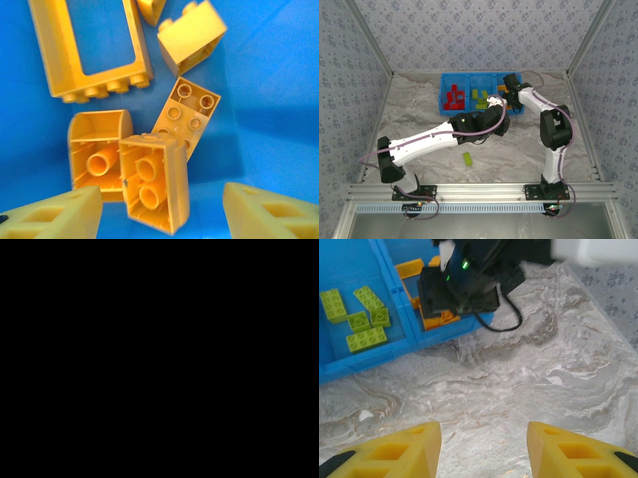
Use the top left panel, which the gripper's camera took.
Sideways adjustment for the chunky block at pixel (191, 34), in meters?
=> right: 0.016m
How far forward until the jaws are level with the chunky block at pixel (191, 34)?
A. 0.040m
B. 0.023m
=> A. 0.040m
